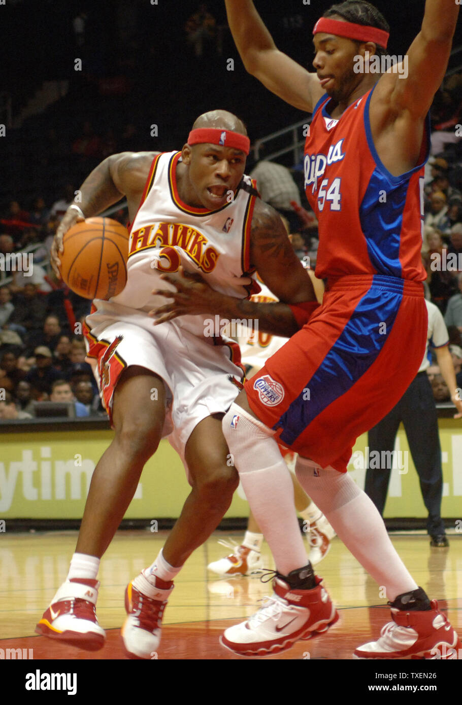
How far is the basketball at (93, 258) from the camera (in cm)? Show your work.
Opposite edges: (92, 217), (92, 300)
Actual size ≈ 32.7 cm
Size in pixels = 300 - 217 = 83 px
Focal length ≈ 880 px
Distance = focal length · actual size / size in pixels = 880 · 32.7 / 83 = 346.7 cm
